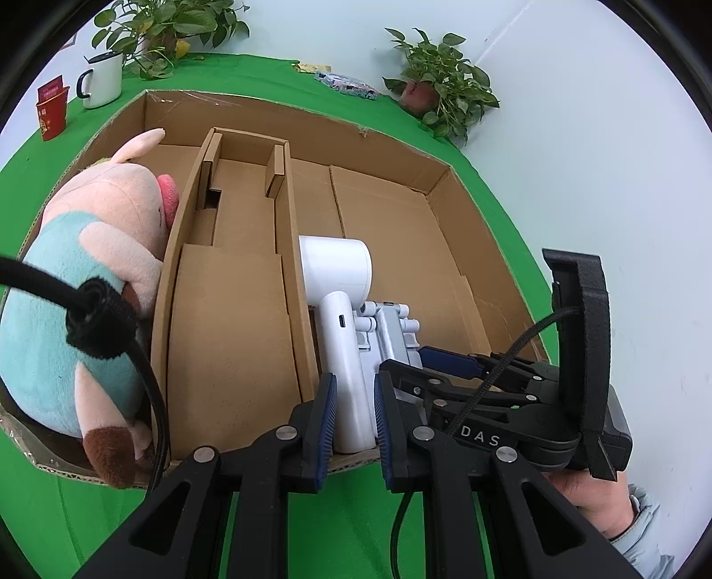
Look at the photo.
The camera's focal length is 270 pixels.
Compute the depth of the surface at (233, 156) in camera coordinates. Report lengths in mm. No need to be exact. 213mm, roughly.
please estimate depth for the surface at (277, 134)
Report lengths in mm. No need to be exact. Its depth is about 279mm.
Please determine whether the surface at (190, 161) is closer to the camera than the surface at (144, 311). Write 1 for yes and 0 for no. 0
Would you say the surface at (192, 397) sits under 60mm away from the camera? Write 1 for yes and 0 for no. 0
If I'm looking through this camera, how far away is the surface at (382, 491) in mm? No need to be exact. It's 177mm away.
